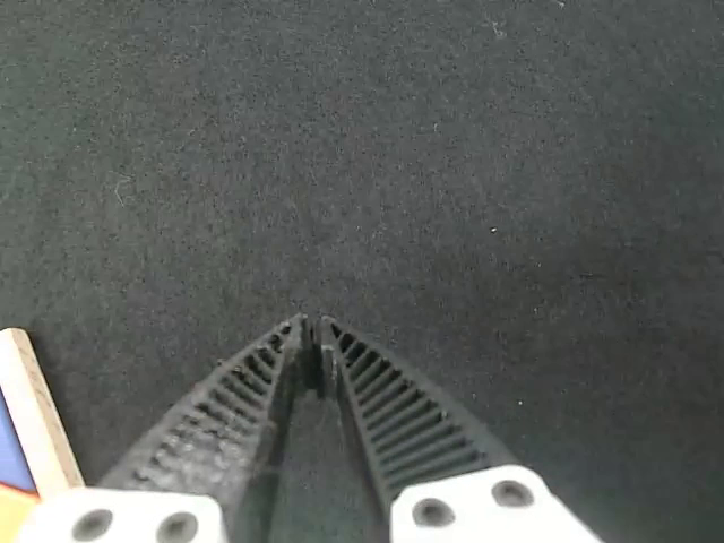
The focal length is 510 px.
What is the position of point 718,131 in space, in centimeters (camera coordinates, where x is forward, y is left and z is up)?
(18.4, -13.0, 4.7)

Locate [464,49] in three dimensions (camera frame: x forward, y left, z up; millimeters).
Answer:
(205, -43, 85)

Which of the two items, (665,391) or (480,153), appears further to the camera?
(480,153)

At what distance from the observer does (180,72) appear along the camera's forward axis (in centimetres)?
21.9

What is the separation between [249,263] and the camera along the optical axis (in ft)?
0.636

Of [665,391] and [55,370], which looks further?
[55,370]

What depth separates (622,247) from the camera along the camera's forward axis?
178mm

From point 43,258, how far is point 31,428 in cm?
6.5

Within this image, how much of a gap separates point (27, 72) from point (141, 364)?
14.6 centimetres

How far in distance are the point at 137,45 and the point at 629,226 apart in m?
0.213

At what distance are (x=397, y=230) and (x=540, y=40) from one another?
0.310 ft

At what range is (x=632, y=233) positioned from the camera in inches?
7.06

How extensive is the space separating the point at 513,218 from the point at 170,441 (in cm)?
14.0

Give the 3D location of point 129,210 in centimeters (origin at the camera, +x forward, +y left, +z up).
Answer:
(20.6, 9.0, 2.1)

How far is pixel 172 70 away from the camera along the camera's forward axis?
0.722ft

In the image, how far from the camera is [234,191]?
202 mm

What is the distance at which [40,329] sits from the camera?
19.9cm

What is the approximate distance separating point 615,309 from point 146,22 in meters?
0.225

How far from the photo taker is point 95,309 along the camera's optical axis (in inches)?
7.79

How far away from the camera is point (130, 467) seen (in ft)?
0.271
